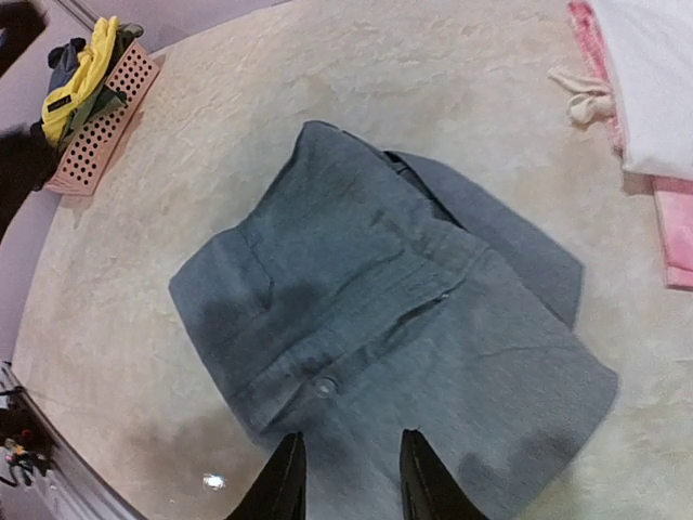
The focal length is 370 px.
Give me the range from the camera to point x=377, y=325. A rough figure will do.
Around 0.21m
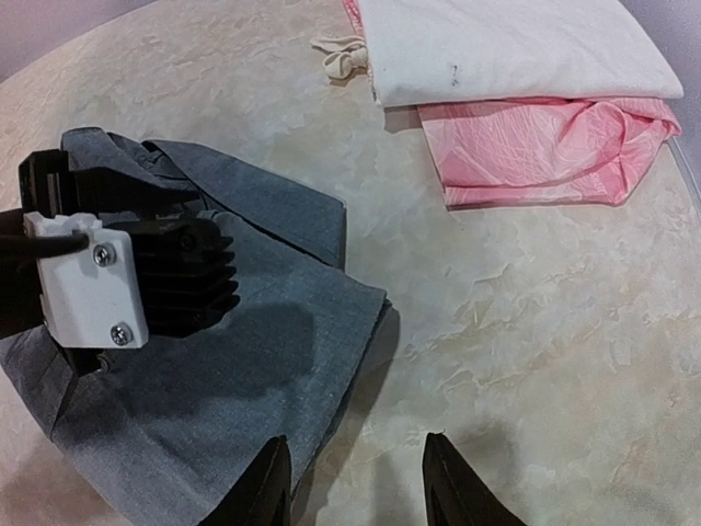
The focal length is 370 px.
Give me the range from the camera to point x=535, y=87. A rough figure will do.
Around 0.23m
